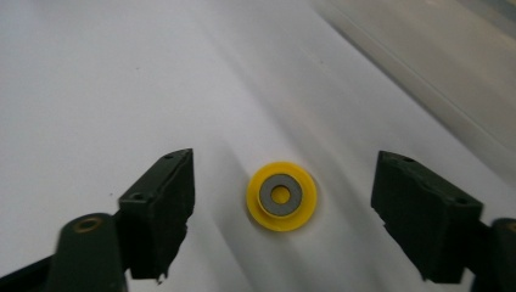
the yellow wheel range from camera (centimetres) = 11.5
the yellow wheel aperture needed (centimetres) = 2.9
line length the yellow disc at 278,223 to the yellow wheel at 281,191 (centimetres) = 1.3
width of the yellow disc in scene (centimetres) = 2.9
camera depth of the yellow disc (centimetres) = 11.0
